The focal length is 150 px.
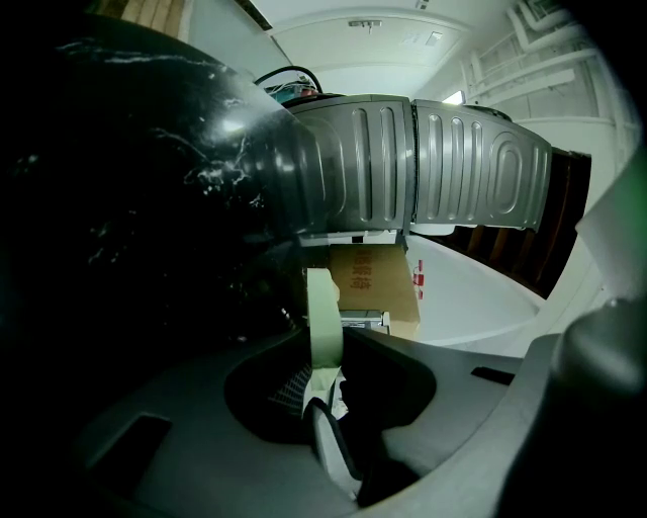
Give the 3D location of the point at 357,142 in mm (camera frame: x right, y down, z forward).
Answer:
(115, -408, 472)

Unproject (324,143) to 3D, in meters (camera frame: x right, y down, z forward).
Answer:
(-0.006, -0.415, 0.492)

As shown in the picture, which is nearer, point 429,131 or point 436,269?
point 429,131

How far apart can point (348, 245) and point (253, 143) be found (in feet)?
3.104

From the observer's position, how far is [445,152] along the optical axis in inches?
16.42

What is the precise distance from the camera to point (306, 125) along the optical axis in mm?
466

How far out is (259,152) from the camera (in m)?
0.100

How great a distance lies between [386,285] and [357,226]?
28.7 centimetres

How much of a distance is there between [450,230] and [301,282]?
0.777 m

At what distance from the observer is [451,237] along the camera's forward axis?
1.687 metres

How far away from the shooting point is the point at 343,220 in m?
0.631

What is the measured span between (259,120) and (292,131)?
85mm

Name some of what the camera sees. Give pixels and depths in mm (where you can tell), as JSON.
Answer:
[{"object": "cardboard box", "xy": [369, 283], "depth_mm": 653}, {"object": "ceiling", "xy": [384, 46]}, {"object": "grey ribbed panel", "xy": [425, 162], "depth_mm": 456}]

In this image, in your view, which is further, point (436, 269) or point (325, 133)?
point (436, 269)

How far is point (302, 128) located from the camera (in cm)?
20.2

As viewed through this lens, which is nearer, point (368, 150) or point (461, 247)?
point (368, 150)

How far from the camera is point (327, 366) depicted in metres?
0.092

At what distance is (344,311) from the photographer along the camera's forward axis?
492 millimetres
